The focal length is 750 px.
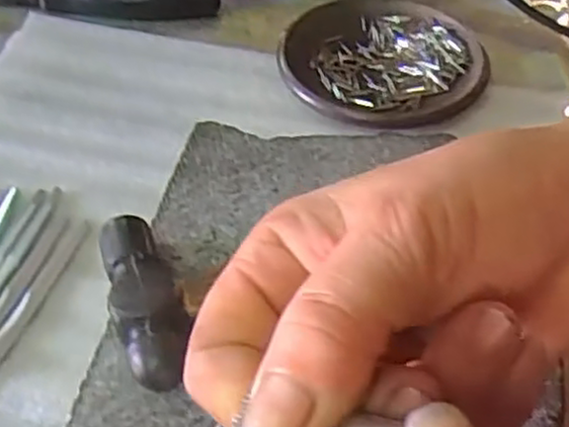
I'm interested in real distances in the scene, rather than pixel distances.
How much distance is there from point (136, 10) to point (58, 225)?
6.59 inches

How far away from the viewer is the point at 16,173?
0.379 metres

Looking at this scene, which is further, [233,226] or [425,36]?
[425,36]

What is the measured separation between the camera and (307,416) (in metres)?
0.148

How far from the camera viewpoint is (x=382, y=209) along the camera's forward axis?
0.541ft

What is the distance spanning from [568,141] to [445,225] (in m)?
0.051

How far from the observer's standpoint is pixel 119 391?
0.784ft

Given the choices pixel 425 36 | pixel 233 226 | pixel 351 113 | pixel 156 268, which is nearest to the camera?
pixel 156 268

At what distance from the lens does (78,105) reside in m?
0.416

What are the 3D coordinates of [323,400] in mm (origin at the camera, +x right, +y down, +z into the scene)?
(8, 37, 148)

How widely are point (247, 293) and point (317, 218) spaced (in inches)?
1.00

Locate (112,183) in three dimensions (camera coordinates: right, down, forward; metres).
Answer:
(-0.087, -0.015, 0.376)

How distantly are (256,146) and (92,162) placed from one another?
0.370 ft

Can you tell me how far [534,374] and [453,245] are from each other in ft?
0.115

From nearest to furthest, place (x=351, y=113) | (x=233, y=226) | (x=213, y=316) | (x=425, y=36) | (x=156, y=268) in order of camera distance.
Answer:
(x=213, y=316) → (x=156, y=268) → (x=233, y=226) → (x=351, y=113) → (x=425, y=36)

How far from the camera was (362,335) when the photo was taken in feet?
0.495

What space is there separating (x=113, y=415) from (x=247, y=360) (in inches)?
3.08

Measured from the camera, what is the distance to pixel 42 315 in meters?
0.321

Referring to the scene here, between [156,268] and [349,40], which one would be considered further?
[349,40]

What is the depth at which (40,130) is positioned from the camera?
1.315ft

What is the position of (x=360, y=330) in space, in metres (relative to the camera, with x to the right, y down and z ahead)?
(0.015, 0.023, 0.151)

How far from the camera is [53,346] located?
312 millimetres

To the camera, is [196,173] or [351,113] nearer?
[196,173]
